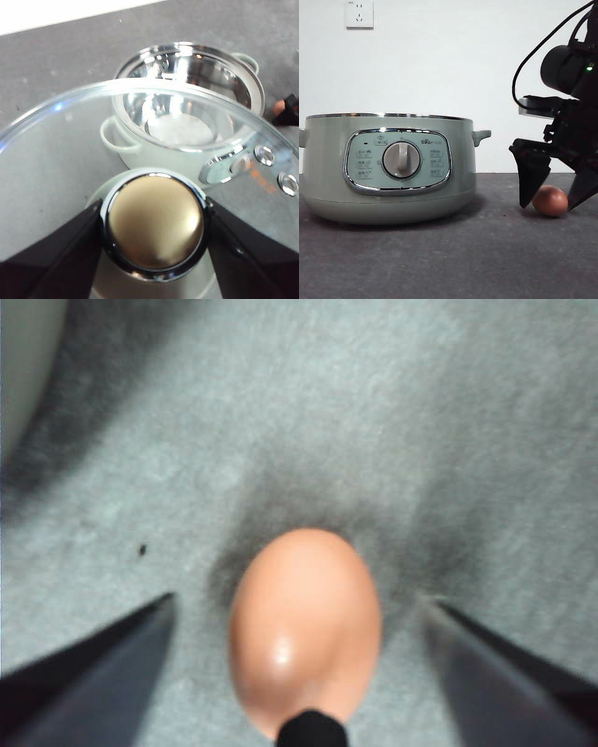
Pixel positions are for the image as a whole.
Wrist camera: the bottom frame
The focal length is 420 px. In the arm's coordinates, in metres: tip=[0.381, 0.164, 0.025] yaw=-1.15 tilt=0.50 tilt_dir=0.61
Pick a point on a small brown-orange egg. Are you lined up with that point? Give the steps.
Small brown-orange egg: pixel (306, 626)
Where the gripper would land: (306, 603)
Gap right in the image ≈ 0.002 m
Gap up in the image ≈ -0.004 m
Image right, in the arm's axes = (cos(yaw), sin(yaw)) = (cos(-1.15), sin(-1.15)) = (0.408, -0.913)
Image up, in the arm's axes = (-sin(yaw), cos(yaw)) = (0.913, 0.408)
Move = gap right × image right + gap up × image up = 0.002 × (0.408, -0.913) + (-0.004) × (0.913, 0.408) = (-0.003, -0.003) m
Target = tip + move = (0.381, 0.164) + (-0.003, -0.003) = (0.378, 0.161) m
Length of the move = √((-0.003)² + (-0.003)²) = 0.004 m
Lined up (within 0.02 m)? 0.004 < 0.02, so yes
